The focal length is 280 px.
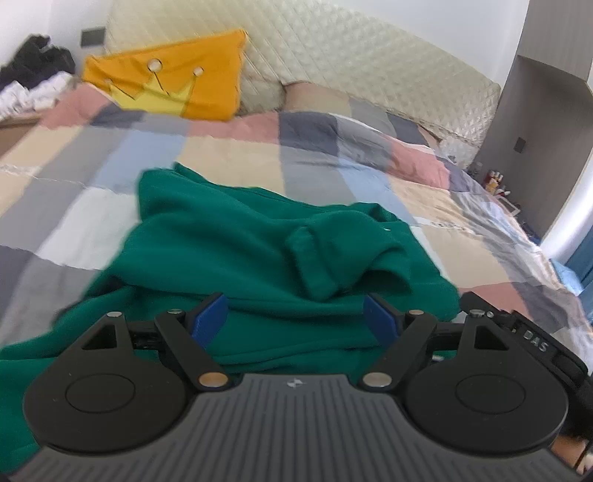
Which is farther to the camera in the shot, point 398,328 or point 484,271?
point 484,271

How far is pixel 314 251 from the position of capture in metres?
0.300

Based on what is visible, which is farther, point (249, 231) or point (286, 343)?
point (249, 231)

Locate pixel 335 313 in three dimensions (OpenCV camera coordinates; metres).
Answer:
(0.040, 0.082, 0.280)

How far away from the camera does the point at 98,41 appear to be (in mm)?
793

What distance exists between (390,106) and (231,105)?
0.658 meters

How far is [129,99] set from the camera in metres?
0.703

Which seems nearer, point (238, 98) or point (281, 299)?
point (281, 299)

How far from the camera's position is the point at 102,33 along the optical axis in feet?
2.531

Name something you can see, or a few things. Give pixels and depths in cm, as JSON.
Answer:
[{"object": "bed", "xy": [230, 156], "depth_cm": 63.7}, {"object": "green sweatshirt", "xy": [237, 252], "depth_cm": 30.6}, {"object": "orange cushion", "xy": [167, 85], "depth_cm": 75.1}, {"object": "quilted cream headboard", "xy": [334, 48], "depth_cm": 90.9}]

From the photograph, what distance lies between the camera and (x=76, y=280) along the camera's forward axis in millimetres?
285

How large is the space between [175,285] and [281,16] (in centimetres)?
103.3

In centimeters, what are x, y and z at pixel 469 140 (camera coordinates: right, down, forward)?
(88.7, -47.6, 118.2)

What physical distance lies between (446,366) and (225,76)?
0.981 metres

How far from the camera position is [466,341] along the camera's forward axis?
72 mm

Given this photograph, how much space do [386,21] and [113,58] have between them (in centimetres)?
109.8

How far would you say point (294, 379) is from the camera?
0.061m

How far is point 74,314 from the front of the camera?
0.195 m
